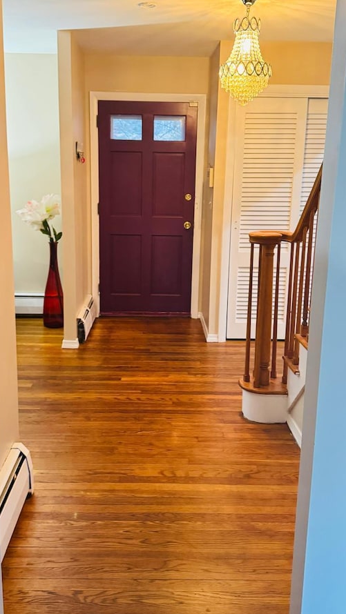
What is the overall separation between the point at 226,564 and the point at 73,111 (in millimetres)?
3325

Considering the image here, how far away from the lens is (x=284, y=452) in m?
2.76

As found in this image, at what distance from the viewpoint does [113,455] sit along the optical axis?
2642mm

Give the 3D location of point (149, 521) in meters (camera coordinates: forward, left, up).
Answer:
(2.18, 0.10, -0.89)

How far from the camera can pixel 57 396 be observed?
3.30 meters

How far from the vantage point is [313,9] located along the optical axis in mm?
3115

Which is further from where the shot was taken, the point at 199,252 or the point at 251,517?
the point at 199,252

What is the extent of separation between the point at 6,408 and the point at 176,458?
94 centimetres

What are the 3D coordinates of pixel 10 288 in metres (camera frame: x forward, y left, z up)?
(2.17, 0.70, 0.08)

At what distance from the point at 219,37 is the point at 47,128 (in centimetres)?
190

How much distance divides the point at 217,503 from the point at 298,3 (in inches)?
111

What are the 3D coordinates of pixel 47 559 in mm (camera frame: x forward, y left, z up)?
(1958, 470, -948)

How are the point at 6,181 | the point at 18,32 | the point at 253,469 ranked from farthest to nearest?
1. the point at 18,32
2. the point at 253,469
3. the point at 6,181

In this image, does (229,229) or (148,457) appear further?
(229,229)

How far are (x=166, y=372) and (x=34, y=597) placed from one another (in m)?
2.07

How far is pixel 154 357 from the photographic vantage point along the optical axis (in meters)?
4.05

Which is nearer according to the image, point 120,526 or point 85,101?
point 120,526

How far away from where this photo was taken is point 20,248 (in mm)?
5080

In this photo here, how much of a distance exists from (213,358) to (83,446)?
160 centimetres

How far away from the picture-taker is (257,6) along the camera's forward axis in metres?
3.06

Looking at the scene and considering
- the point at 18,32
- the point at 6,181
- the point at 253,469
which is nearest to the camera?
the point at 6,181

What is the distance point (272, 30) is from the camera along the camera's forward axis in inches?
143

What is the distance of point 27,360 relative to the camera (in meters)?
3.93
